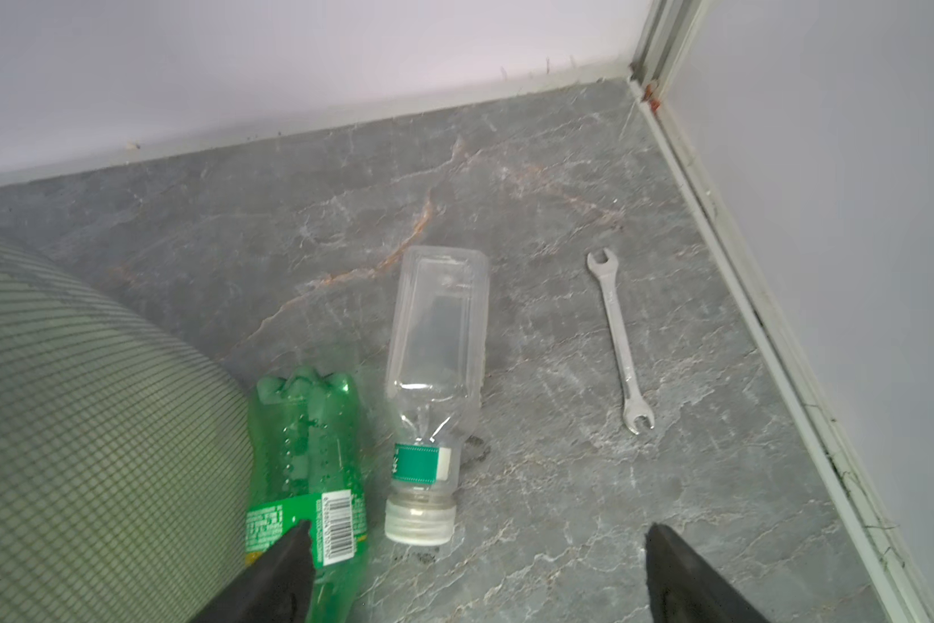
* **the steel wrench depth along approach from the gripper tips:** 0.187 metres
* **the steel wrench lateral side vs the fingertips:** Right
